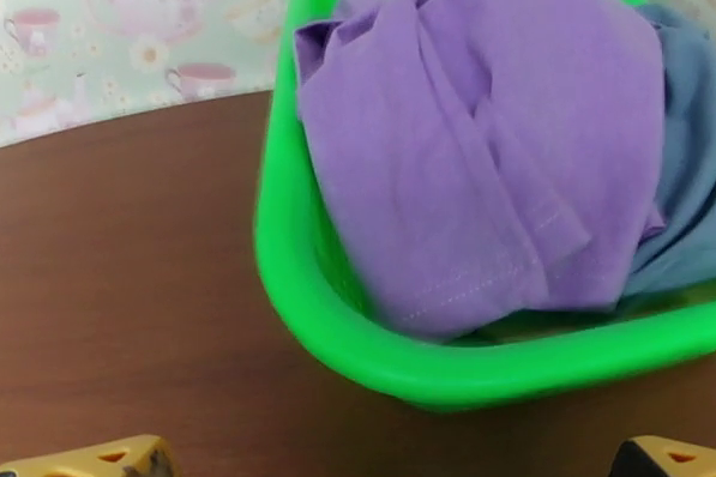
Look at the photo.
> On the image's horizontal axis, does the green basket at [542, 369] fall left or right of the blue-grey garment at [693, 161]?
left
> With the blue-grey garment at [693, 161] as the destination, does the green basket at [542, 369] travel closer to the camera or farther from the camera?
farther
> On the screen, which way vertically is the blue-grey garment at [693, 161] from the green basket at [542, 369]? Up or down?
up
